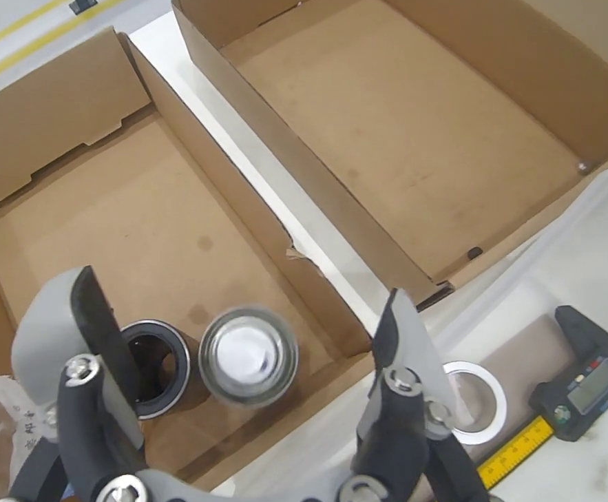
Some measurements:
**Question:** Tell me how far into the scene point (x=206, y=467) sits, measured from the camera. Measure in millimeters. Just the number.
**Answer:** 185

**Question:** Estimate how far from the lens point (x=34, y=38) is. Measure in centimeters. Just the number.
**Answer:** 149.4

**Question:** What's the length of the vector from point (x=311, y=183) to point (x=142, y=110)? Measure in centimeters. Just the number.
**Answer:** 18.6

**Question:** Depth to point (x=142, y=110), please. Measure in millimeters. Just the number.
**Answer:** 301

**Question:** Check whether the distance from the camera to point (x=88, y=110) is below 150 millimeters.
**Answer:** Nope.

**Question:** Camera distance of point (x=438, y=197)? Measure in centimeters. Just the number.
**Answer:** 28.2

